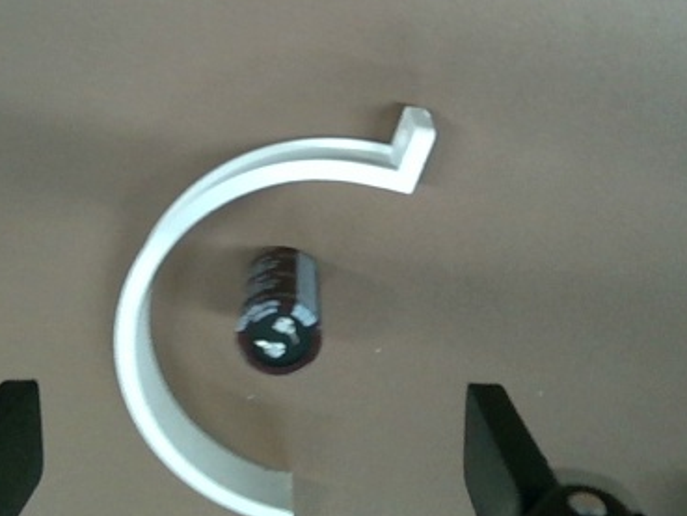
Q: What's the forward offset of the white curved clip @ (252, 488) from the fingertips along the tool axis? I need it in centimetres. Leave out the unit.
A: 12.8
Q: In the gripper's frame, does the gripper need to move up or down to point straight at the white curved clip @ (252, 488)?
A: down
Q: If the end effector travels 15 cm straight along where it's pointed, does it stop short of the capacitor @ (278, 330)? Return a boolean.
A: False
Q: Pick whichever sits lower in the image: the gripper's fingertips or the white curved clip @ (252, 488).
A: The white curved clip @ (252, 488)
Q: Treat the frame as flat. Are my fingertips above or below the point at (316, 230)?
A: Below
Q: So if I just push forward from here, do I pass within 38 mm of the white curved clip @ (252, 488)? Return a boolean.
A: False
